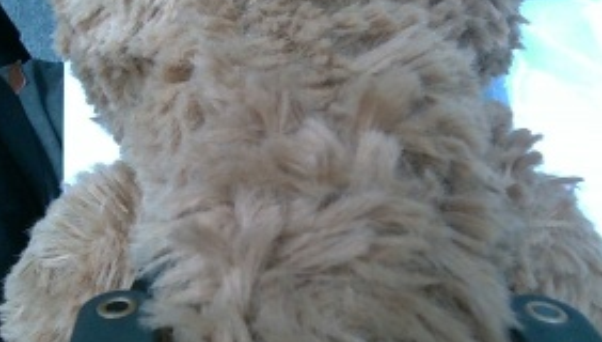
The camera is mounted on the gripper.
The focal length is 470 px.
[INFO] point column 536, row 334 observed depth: 6.9 cm
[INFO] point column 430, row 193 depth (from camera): 7.7 cm
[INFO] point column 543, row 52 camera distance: 23.3 cm
